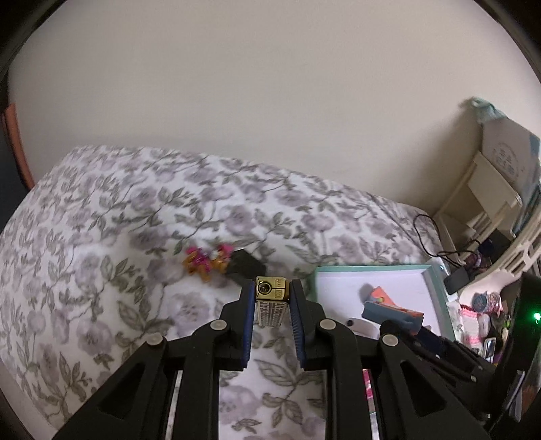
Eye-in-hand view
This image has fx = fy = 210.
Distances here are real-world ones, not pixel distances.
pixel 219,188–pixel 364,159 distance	36.2 centimetres.
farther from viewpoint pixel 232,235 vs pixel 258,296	Pixel 232,235.
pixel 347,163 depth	48.3 centimetres.
